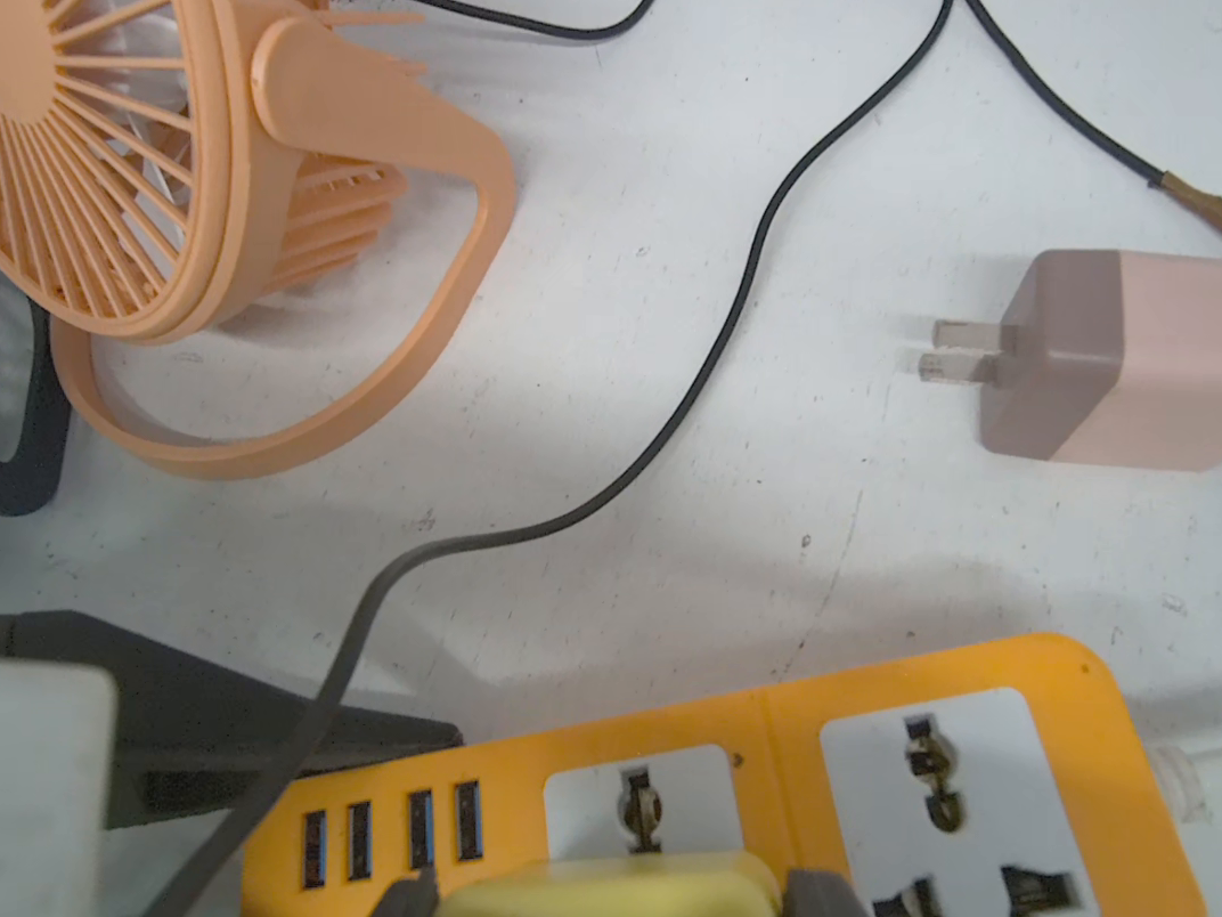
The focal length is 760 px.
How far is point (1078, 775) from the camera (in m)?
0.122
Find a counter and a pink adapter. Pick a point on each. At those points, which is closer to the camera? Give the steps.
Counter: pixel (718, 510), depth: about 18.0 cm
Pink adapter: pixel (1167, 360), depth: about 14.3 cm
Comparison: 14.3 < 18.0
Closer to the camera: pink adapter
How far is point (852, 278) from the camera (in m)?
0.195
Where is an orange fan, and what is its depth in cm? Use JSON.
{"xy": [42, 47], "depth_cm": 15.3}
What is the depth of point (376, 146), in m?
0.160
